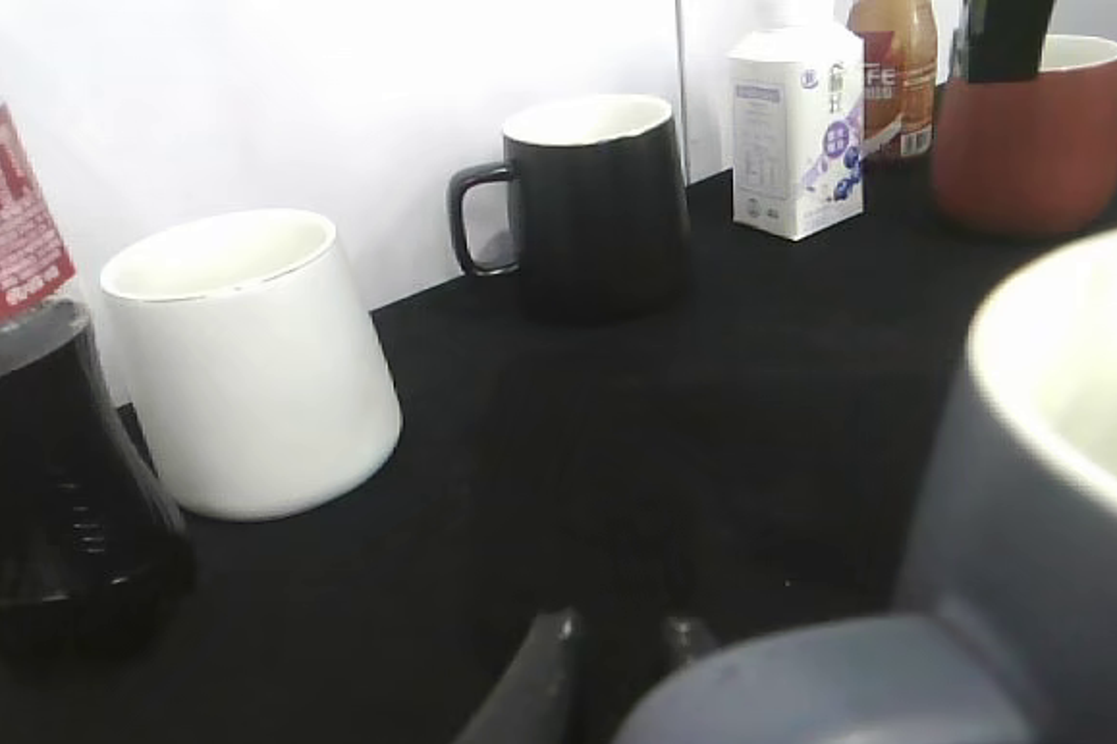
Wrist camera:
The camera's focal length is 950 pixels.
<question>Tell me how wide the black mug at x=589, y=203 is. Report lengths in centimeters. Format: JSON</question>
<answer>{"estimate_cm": 11.0}</answer>
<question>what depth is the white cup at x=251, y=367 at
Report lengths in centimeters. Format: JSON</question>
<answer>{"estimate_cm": 31.0}</answer>
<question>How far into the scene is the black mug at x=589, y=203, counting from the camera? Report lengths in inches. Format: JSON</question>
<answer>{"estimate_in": 16.5}</answer>
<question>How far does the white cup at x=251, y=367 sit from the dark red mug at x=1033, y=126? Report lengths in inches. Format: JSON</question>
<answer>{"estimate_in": 14.1}</answer>
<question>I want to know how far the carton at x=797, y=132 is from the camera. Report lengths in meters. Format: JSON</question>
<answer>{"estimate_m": 0.475}</answer>
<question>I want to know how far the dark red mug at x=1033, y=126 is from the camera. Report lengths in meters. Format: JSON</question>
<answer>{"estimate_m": 0.439}</answer>
